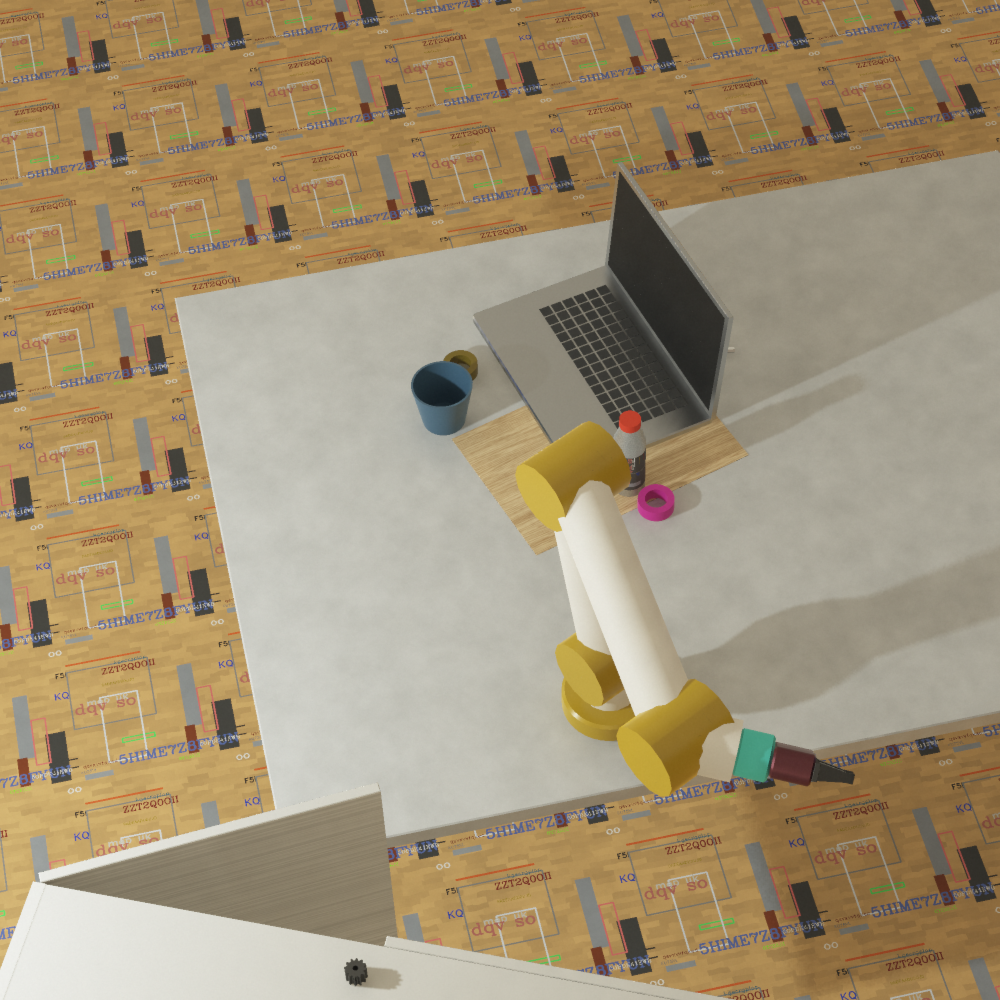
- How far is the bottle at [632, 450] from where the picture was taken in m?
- About 3.66 metres.
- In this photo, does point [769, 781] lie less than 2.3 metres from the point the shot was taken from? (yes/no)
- No.
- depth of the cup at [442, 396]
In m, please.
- Roughly 3.84 metres from the viewpoint.
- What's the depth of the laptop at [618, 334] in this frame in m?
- The depth is 3.91 metres.
